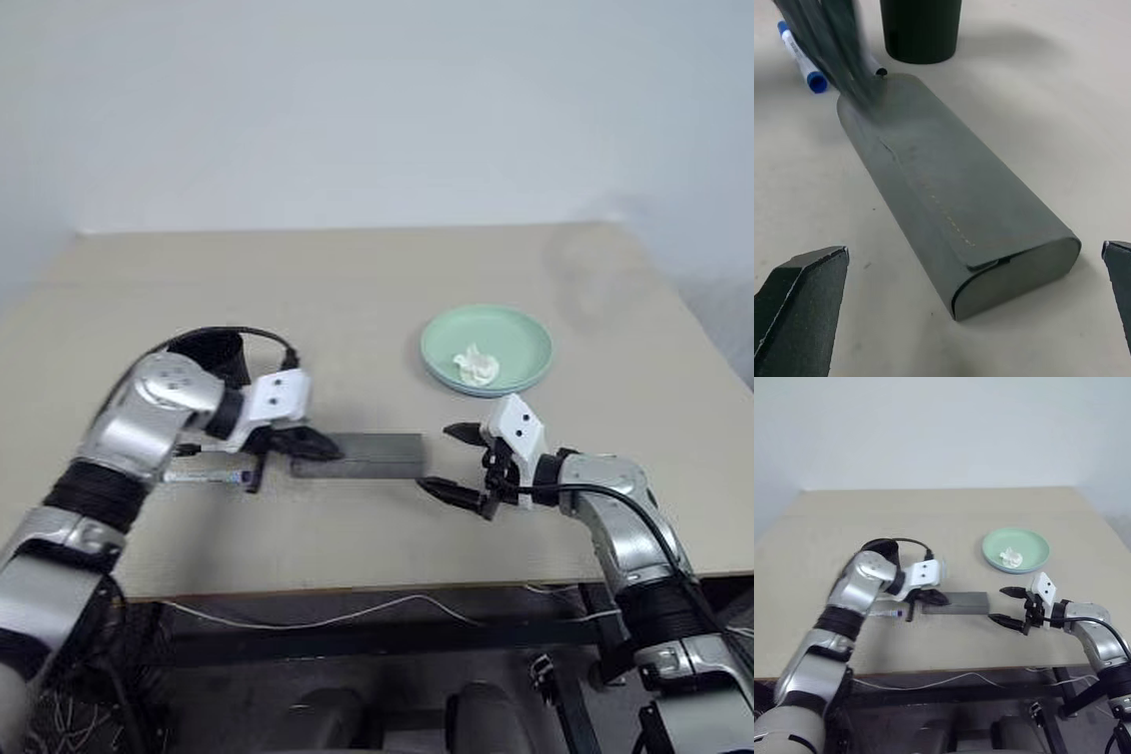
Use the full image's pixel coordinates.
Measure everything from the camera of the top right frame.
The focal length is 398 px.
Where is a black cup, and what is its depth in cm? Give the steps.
Pixel: (921, 15)
Opposite edges: (882, 20), (959, 20)
Size in pixels = 959 - 882 = 77 px
True size ~ 5.4 cm
Depth = focal length * true size / size in pixels = 398 * 5.4 / 77 = 27.9 cm
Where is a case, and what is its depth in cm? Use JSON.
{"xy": [962, 210], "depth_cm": 15.4}
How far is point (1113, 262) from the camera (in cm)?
9.9
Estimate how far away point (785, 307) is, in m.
0.068
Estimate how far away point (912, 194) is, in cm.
16.2
